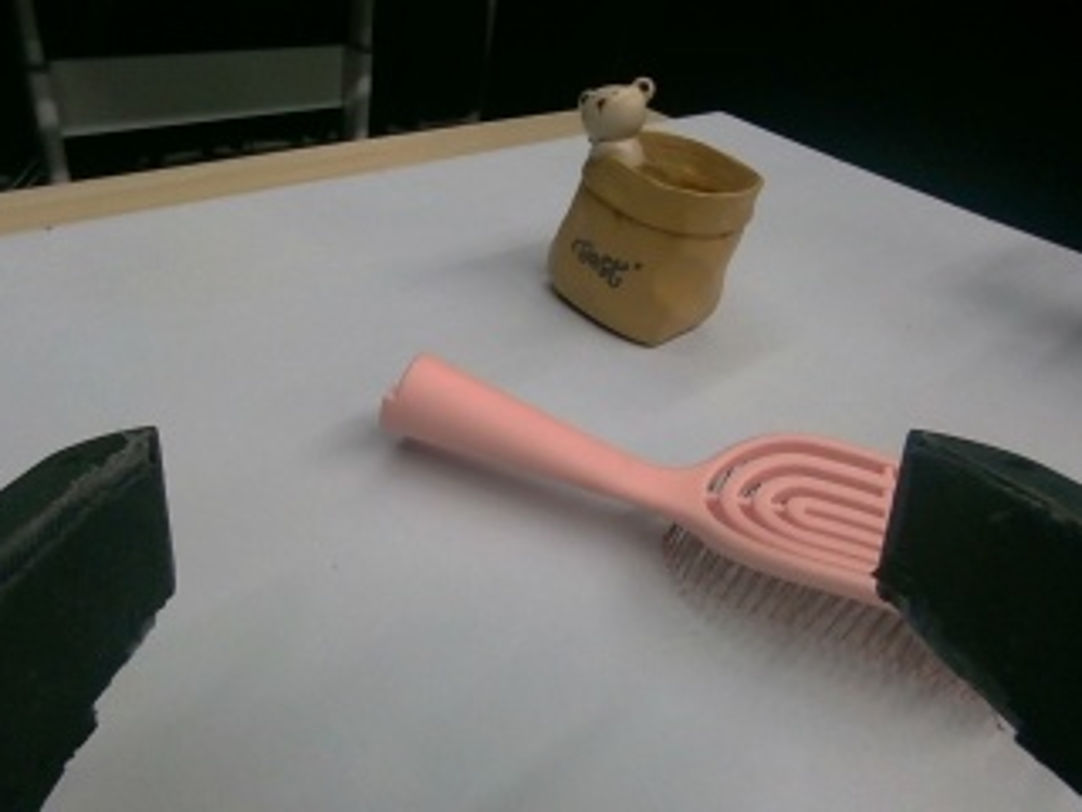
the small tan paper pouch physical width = 76 millimeters
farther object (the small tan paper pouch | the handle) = the small tan paper pouch
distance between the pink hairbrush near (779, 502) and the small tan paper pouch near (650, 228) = 135 millimeters
